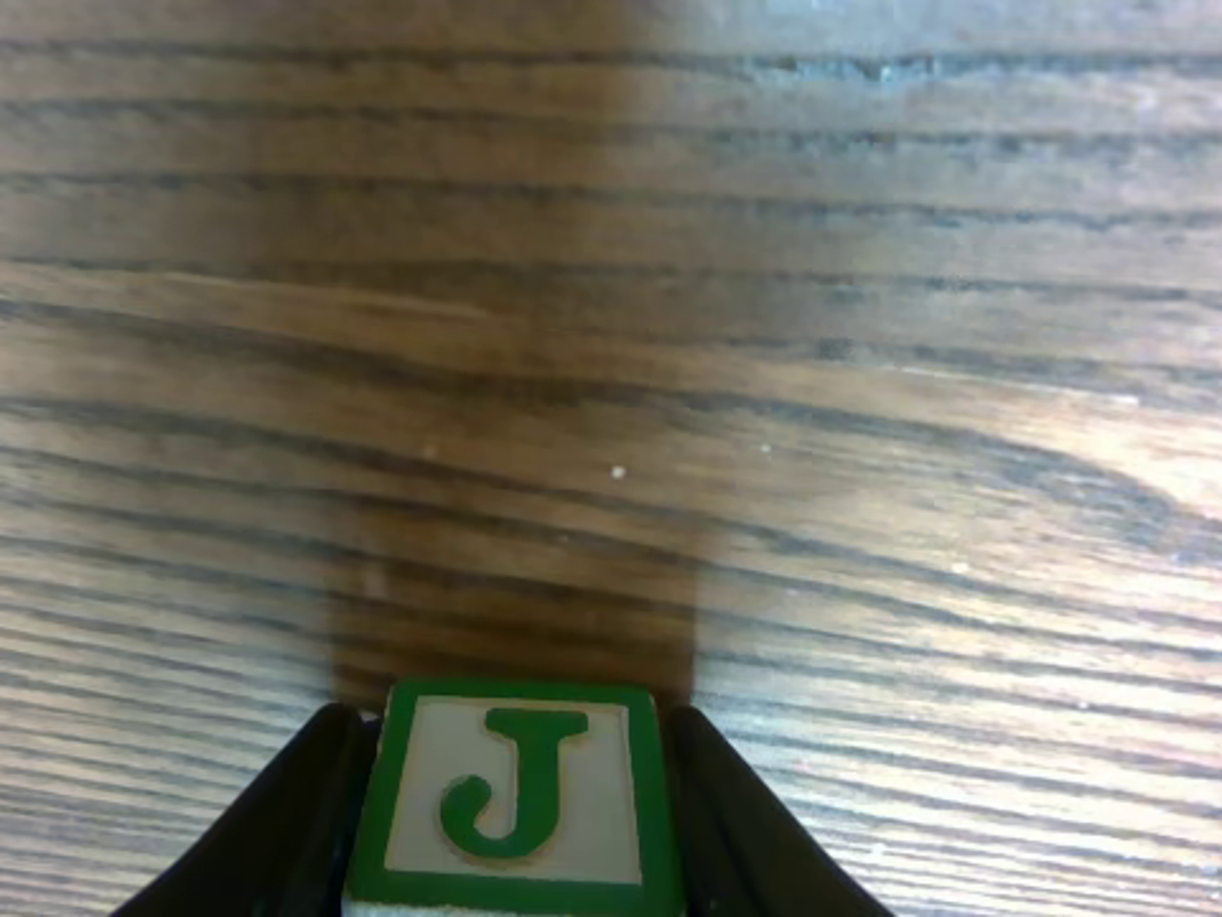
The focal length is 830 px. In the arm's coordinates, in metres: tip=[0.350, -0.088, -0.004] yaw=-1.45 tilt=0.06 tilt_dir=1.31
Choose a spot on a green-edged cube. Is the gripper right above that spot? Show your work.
Green-edged cube: at (518, 824)
Going straight down, the gripper lands at: (483, 724)
Error right in the image ≈ 0.005 m
Error up in the image ≈ 0.007 m (measured in the arm's xy plane; from this camera angle, the point appears below the landing spot)
Image right, in the arm's axes = (cos(yaw), sin(yaw)) = (cos(-1.45), sin(-1.45)) = (0.121, -0.993)
Image up, in the arm's axes = (-sin(yaw), cos(yaw)) = (0.993, 0.121)
Move = error right × image right + error up × image up = 0.005 × (0.121, -0.993) + 0.007 × (0.993, 0.121) = (0.008, -0.004) m
Goal = tip + move = (0.350, -0.088) + (0.008, -0.004) = (0.358, -0.092) m
Distance to move = √(0.008² + (-0.004)²) = 0.009 m
Lined up (within 0.02 m)? 0.009 < 0.02, so yes
